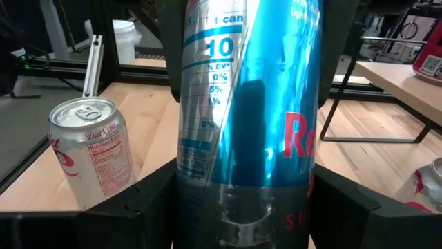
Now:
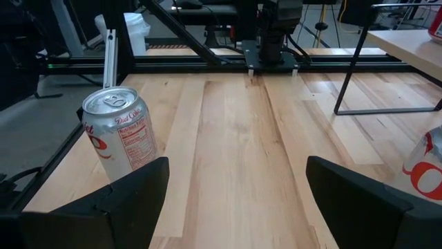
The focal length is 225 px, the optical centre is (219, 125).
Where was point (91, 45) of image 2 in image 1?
[79, 49]
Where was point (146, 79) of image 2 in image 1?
[130, 89]
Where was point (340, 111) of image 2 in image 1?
[325, 137]
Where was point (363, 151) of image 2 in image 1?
hidden
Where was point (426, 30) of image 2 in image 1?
[410, 66]
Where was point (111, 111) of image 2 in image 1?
[82, 125]
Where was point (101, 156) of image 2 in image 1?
[66, 173]
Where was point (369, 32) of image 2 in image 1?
[357, 63]
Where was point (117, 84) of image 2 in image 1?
[99, 91]
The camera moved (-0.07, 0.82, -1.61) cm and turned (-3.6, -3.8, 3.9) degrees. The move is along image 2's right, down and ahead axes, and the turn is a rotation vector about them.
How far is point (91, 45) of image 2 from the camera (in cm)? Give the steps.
In image 1: (79, 49)
Lens distortion: small
Without the rotation = (79, 49) rotated by (3.6, 3.8, -3.9) degrees = (91, 45)
Disparity in x = 91 - 91 = 0 px, too small to triangulate
Depth: about 257.3 cm
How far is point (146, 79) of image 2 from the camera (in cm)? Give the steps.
In image 1: (130, 89)
Lens distortion: small
Without the rotation = (130, 89) rotated by (3.6, 3.8, -3.9) degrees = (143, 81)
Disparity in x = 143 - 146 = -3 px, too small to triangulate
Depth: about 53.5 cm
